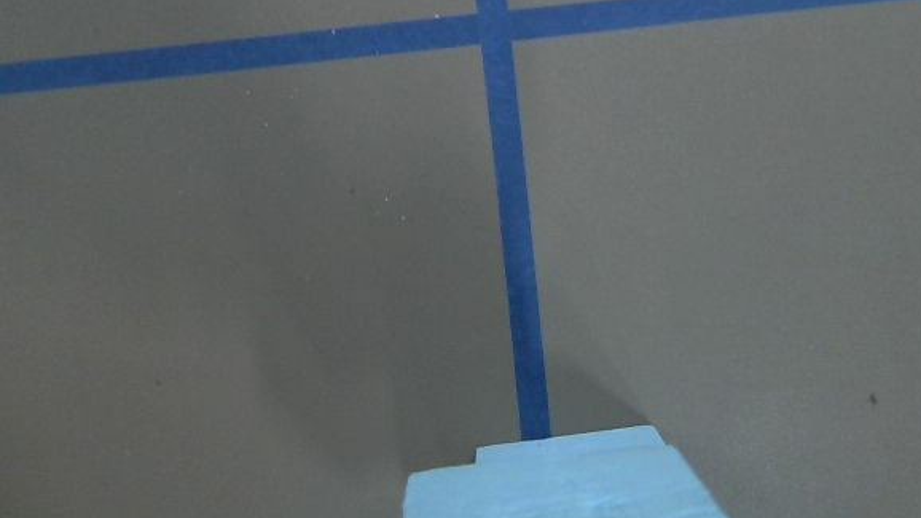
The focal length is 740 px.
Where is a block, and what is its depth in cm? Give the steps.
Position in the image: (599, 507)
Opposite edges: (405, 505), (716, 505)
Apparent size = 716 - 405 = 311 px
Actual size: about 7.2 cm
Depth = focal length * actual size / apparent size = 740 * 7.2 / 311 = 17.1 cm
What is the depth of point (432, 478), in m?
0.190
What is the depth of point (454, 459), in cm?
24.6
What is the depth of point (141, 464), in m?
0.244
